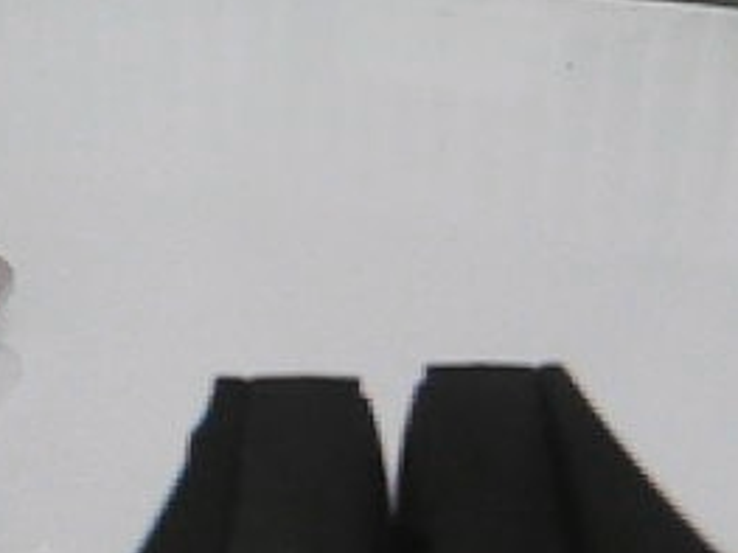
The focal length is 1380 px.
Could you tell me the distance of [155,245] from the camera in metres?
0.548

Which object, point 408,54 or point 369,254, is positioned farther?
point 408,54

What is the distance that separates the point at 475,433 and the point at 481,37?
27.10 inches

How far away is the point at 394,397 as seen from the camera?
0.473m

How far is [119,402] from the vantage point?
17.92 inches

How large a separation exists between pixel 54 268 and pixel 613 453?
435mm

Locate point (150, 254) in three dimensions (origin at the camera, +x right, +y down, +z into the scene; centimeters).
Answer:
(-8.5, -0.9, 54.1)

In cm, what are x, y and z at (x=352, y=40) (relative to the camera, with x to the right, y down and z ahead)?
(-0.9, -13.2, 76.7)

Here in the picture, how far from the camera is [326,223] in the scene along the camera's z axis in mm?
576

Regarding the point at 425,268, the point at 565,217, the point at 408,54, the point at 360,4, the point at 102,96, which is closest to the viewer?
the point at 425,268

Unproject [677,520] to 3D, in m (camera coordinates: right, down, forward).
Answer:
(0.022, 0.017, 0.104)

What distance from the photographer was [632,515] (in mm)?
103

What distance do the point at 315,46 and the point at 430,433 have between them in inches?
25.64

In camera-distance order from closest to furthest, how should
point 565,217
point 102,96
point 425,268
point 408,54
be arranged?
point 425,268 → point 565,217 → point 102,96 → point 408,54

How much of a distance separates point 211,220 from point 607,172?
7.54 inches

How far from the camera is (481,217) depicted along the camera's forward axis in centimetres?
59.3

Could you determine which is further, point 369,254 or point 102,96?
point 102,96

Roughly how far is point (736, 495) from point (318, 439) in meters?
0.352

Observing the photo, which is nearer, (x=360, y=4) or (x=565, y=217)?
(x=565, y=217)

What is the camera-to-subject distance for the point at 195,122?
0.652 meters

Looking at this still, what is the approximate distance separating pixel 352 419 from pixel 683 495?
0.341 meters

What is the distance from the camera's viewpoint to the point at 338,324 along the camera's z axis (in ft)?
1.668

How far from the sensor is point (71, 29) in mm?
747
